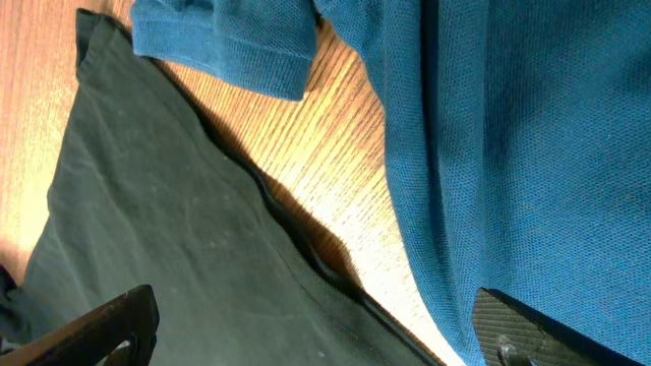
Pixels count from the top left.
what depth is the fabric located at (161, 222) at
Report lengths in centimeters. Use a full sentence.
The fabric located at (161, 222) lies at roughly 23.2 cm from the camera.
In the photo, does the fabric located at (161, 222) appear to the left of the hand? Reply YES or NO.
YES.
